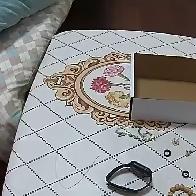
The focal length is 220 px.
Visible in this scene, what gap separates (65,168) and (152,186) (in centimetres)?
15.5

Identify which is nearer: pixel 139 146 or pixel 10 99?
pixel 139 146

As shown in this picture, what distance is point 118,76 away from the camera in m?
0.487

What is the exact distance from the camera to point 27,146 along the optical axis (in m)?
0.393

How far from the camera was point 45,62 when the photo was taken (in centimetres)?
53.8

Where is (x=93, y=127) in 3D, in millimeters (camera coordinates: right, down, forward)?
(-8, 57, 407)

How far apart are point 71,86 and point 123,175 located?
227mm

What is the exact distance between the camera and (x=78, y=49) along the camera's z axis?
55.9 cm

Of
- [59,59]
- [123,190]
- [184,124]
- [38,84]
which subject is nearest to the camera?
[123,190]

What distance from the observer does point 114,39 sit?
1.885 feet

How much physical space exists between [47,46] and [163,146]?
435 mm

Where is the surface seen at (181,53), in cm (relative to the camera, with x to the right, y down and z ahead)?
(21.6, -12.7, 53.1)

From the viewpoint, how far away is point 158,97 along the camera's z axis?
43.9cm

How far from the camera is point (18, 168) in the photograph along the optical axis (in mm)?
366

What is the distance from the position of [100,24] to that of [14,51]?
0.986 m

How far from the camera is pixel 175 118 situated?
389 millimetres

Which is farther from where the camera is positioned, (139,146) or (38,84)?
(38,84)

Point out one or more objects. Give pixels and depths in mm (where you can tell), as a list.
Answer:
- empty white cardboard box (176, 89): 450 mm
- thin silver chain (135, 135)
- black watch (129, 180): 338 mm
